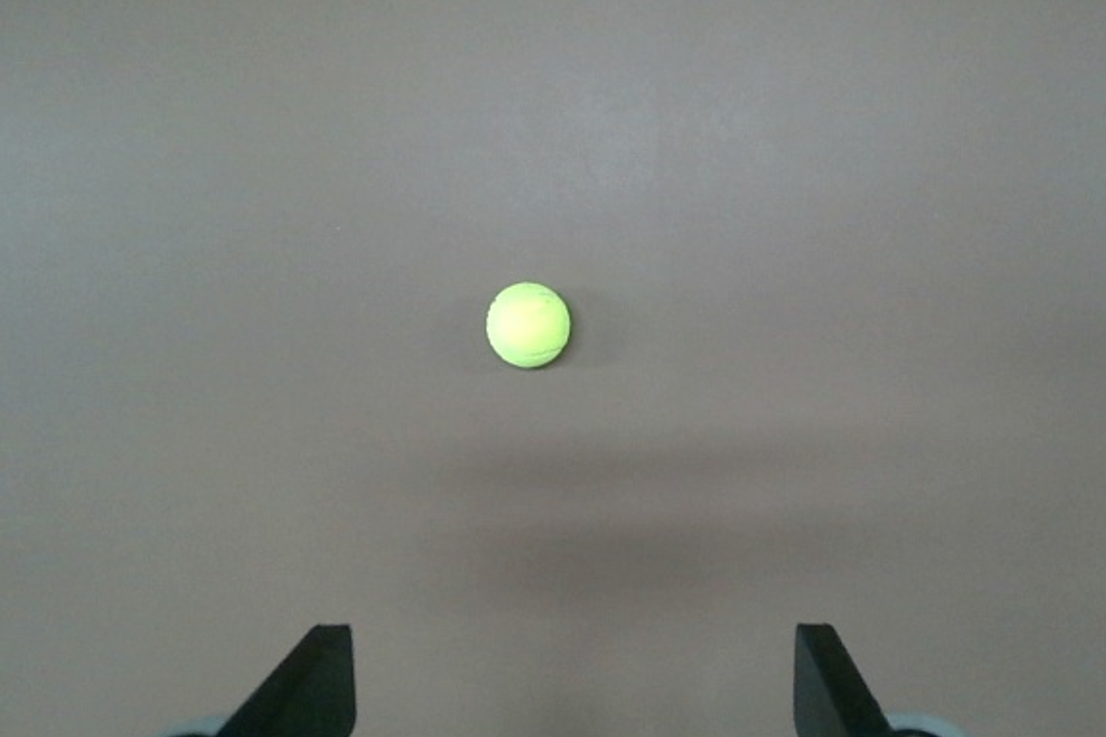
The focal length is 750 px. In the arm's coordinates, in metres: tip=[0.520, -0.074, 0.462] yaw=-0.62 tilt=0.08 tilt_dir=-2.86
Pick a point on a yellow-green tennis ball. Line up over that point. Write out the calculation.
Yellow-green tennis ball: at (529, 317)
Spot straight below the gripper: (639, 343)
Error right in the picture ≈ -0.083 m
Error up in the picture ≈ 0.028 m
Picture right, in the arm's axes = (cos(yaw), sin(yaw)) = (cos(-0.62), sin(-0.62)) = (0.814, -0.581)
Picture up, in the arm's axes = (-sin(yaw), cos(yaw)) = (0.581, 0.814)
Move = error right * picture right + error up * picture up = -0.083 * (0.814, -0.581) + 0.028 * (0.581, 0.814) = (-0.051, 0.071) m
Goal = tip + move = (0.520, -0.074) + (-0.051, 0.071) = (0.469, -0.003) m
Distance to move = sqrt((-0.051)^2 + 0.071^2) = 0.087 m
Lined up before moving (within 0.02 m)? 0.087 >= 0.02, so no
